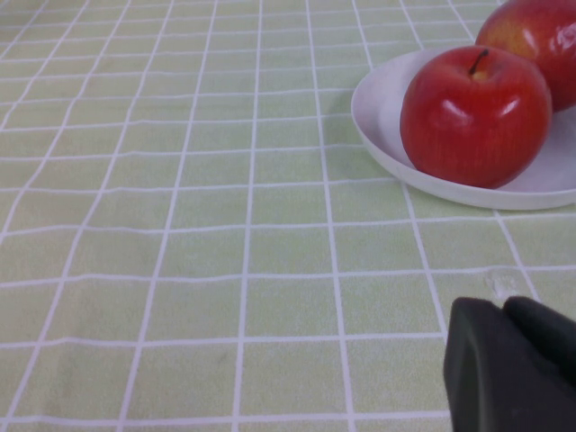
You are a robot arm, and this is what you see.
1. For the apple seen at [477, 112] to reach the white plate seen at [546, 184], which vertical direction in the image does it need to move?
down
2. Does the apple measure narrower than 4.3cm?
nope
